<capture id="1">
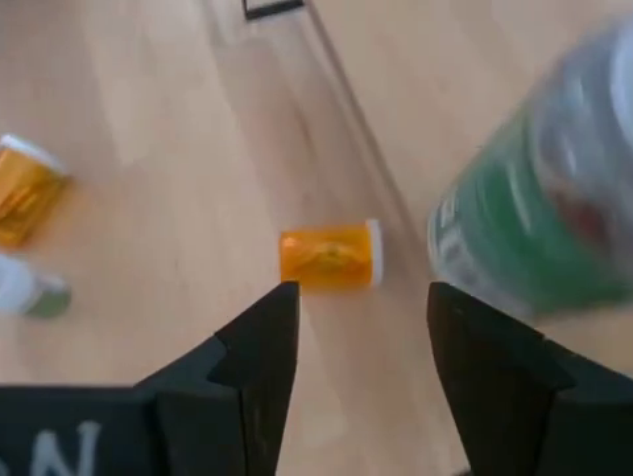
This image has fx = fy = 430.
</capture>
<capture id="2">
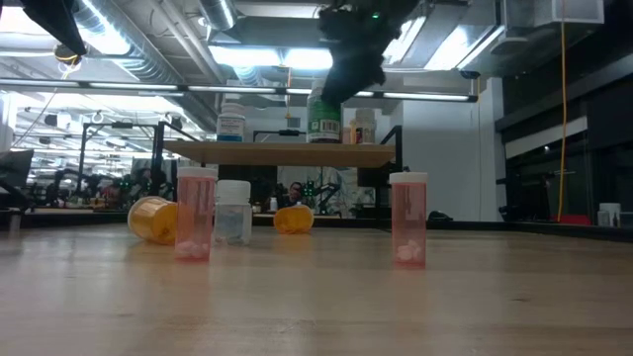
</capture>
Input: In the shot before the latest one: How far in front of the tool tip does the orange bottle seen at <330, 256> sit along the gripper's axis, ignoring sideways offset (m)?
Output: about 0.164m
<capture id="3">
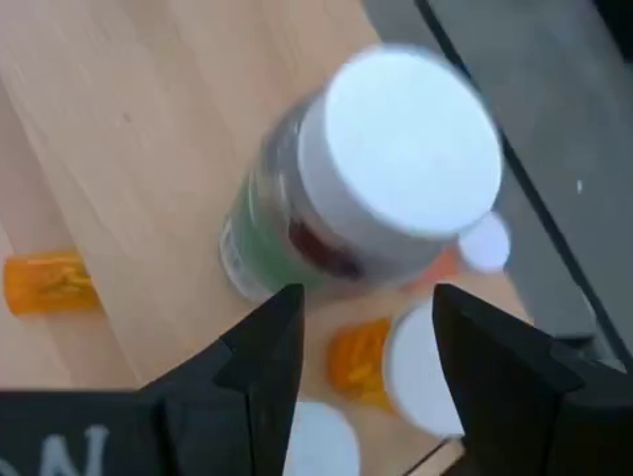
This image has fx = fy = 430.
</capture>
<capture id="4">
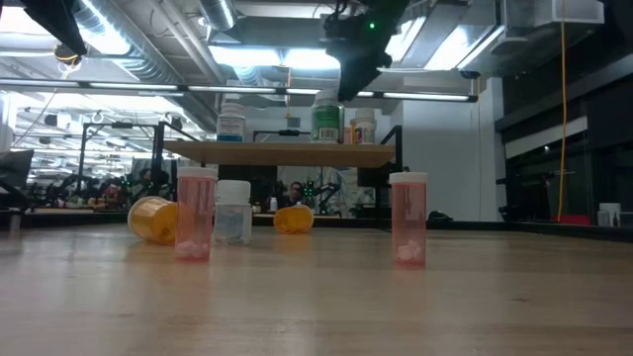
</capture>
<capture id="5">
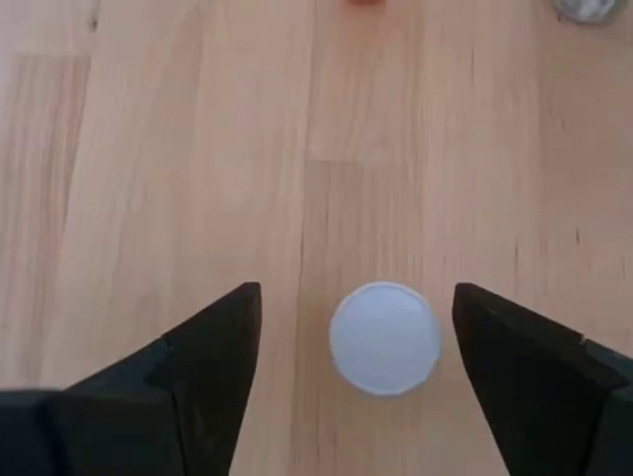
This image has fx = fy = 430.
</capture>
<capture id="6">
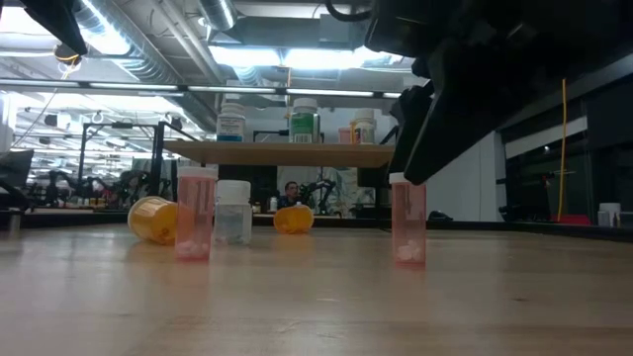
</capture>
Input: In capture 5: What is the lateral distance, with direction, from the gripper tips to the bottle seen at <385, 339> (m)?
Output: 0.004m to the right
